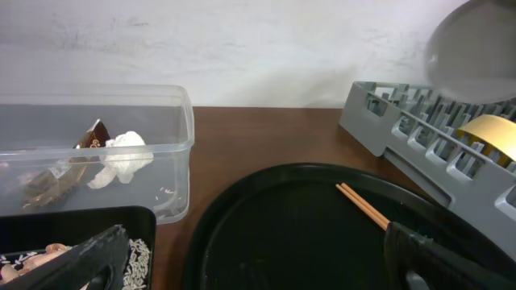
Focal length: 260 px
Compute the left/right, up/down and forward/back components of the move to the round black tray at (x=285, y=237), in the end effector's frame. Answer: Right by 33 mm; down by 166 mm; forward by 164 mm.
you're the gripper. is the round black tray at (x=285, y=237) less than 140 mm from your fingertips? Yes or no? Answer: No.
